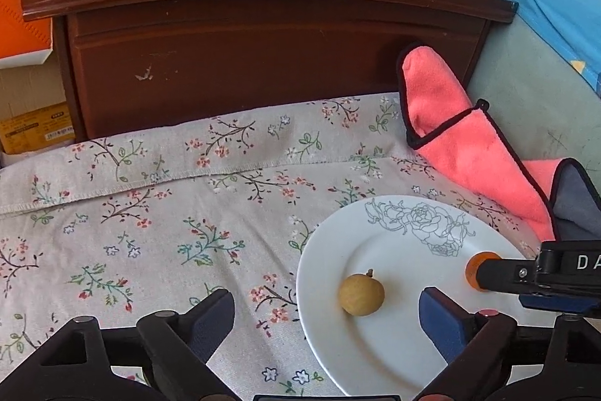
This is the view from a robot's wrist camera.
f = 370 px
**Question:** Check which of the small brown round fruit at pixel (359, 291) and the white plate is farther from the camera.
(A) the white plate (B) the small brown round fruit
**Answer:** A

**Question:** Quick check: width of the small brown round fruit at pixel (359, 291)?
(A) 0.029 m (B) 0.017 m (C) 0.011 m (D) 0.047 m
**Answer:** A

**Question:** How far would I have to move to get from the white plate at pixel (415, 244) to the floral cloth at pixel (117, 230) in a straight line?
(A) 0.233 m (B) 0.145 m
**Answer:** A

